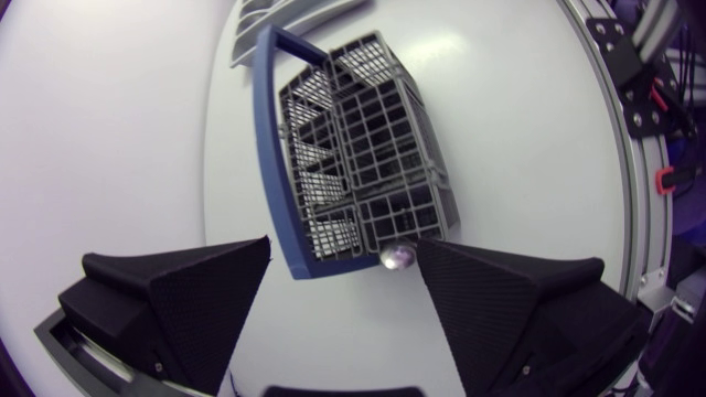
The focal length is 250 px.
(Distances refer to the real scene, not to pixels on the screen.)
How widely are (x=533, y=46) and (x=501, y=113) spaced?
116mm

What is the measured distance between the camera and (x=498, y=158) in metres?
0.258

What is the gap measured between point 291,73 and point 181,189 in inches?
17.26

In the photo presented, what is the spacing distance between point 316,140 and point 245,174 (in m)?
0.320

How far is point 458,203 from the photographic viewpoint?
28.3 centimetres

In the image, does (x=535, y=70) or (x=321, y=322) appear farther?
(x=321, y=322)

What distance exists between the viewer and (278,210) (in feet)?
0.477

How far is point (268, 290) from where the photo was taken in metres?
0.458

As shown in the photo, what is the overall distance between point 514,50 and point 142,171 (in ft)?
2.628

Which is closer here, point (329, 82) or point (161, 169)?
point (329, 82)

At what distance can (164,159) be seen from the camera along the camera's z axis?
0.555 metres

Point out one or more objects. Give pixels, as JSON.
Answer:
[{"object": "blue-handled mesh cutlery basket", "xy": [364, 145]}]

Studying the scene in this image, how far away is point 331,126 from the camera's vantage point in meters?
0.248

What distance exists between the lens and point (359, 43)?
0.775 ft

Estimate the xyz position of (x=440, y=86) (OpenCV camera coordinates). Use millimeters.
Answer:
(132, -125, 302)

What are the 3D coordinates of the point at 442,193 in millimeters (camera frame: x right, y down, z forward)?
(90, 12, 211)

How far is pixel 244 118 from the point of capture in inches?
21.22

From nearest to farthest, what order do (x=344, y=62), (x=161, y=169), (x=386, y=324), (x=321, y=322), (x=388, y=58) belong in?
(x=388, y=58)
(x=344, y=62)
(x=386, y=324)
(x=321, y=322)
(x=161, y=169)
